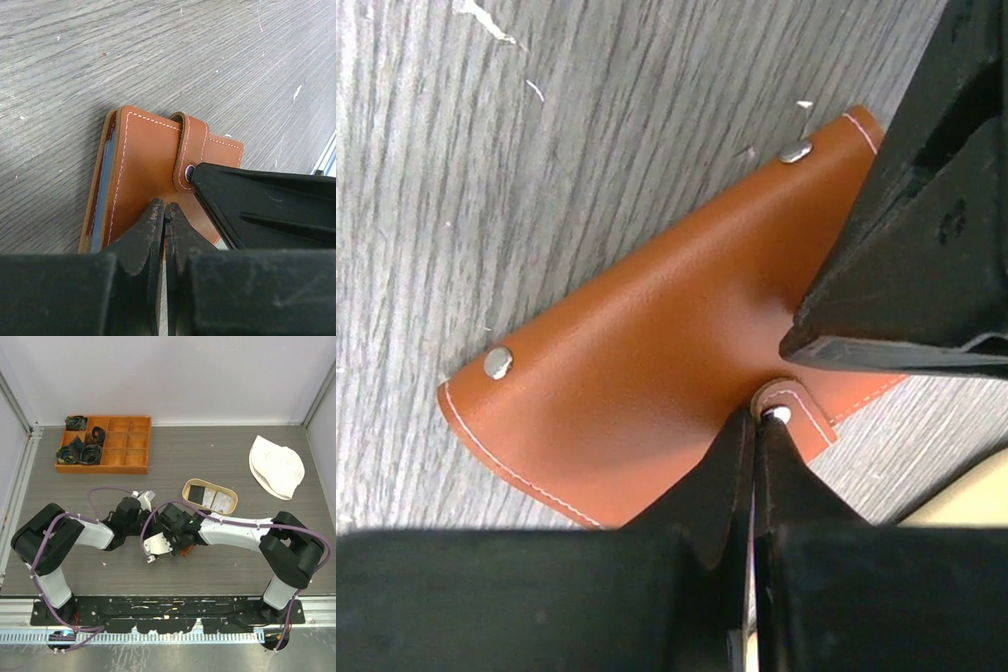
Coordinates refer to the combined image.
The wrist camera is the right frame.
- Guess how far the brown card holder seen at (639, 379) is from the lens. Measure in inches. Reply in plain English.
- In this image, the depth of the brown card holder seen at (639, 379) is roughly 5.3 in.
- Guess how far the surface at (519, 423) is from the lens. Measure in inches. Reply in plain English.
- In this image, the depth of the surface at (519, 423) is roughly 5.2 in.
- Guess how far the surface at (458, 351) is from the lens. Measure in inches. Reply in plain English.
- In this image, the depth of the surface at (458, 351) is roughly 5.3 in.
- Guess how far the surface at (606, 412) is from the lens. Measure in inches. Reply in plain English.
- In this image, the depth of the surface at (606, 412) is roughly 5.4 in.
- Guess how far the surface at (623, 504) is from the lens. Measure in inches. Reply in plain English.
- In this image, the depth of the surface at (623, 504) is roughly 6.1 in.
- Guess how far the surface at (707, 100) is from the lens. Measure in inches. Reply in plain English.
- In this image, the depth of the surface at (707, 100) is roughly 4.3 in.
- Say the depth of the surface at (505, 454). Measure in inches. Reply in plain English.
- The surface at (505, 454) has a depth from the camera of 5.4 in.
